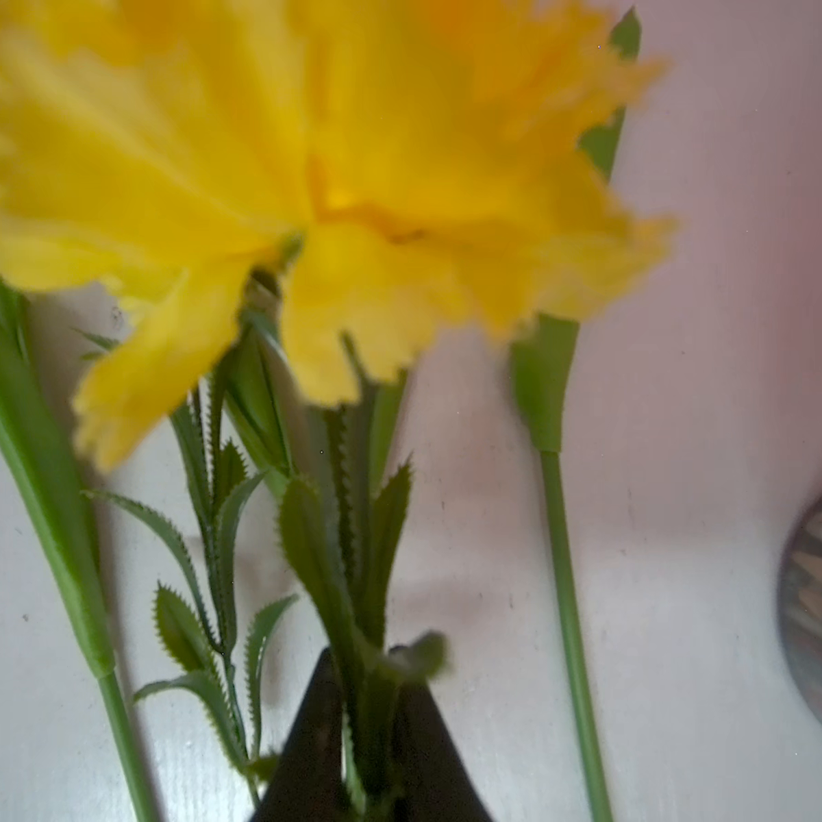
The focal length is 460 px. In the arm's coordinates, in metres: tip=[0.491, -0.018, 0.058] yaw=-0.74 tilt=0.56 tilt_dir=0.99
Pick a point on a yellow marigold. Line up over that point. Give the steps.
Yellow marigold: at (150, 138)
Where the gripper would land: (380, 604)
Error right in the picture ≈ -0.021 m
Error up in the picture ≈ 0.077 m
Picture right, in the arm's axes = (cos(yaw), sin(yaw)) = (cos(-0.74), sin(-0.74)) = (0.738, -0.674)
Picture up, in the arm's axes = (-sin(yaw), cos(yaw)) = (0.674, 0.738)
Move = error right × picture right + error up × picture up = -0.021 × (0.738, -0.674) + 0.077 × (0.674, 0.738) = (0.036, 0.071) m
Target = tip + move = (0.491, -0.018) + (0.036, 0.071) = (0.527, 0.053) m
Length of the move = √(0.036² + 0.071²) = 0.080 m
Lined up before moving (within 0.02 m)? 0.080 ≥ 0.02, so no
